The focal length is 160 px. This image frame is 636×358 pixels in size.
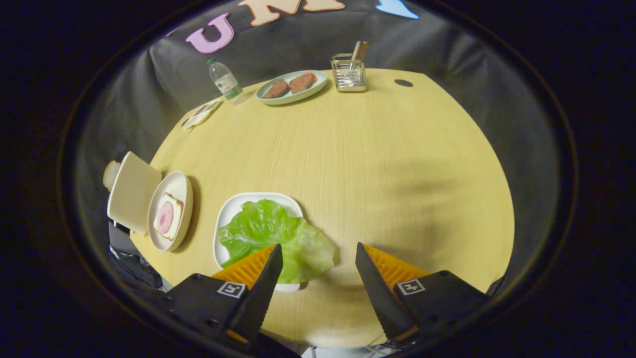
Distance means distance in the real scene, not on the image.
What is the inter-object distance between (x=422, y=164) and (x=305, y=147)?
19.8 cm

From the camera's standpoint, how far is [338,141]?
0.884 ft

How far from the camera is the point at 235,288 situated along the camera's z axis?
0.062 m

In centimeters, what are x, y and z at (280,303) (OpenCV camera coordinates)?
(-5.5, 17.4, 15.2)

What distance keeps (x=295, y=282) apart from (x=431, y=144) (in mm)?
323

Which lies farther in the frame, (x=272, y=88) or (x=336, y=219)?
(x=272, y=88)

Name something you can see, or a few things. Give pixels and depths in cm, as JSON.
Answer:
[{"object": "lettuce leaf", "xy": [276, 238], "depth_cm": 17.9}]

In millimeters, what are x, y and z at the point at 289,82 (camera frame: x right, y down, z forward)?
(-108, -384, 420)

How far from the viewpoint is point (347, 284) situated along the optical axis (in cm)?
15.7

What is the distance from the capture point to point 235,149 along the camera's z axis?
310 millimetres

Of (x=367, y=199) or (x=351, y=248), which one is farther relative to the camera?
(x=367, y=199)

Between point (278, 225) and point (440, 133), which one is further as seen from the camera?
point (440, 133)

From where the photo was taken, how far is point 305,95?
33.8cm

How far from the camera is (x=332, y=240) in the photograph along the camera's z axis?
18.9cm

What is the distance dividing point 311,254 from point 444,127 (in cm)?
37.0

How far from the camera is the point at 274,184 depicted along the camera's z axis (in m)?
0.246

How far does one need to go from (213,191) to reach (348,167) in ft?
0.824

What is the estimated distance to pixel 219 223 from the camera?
0.702ft
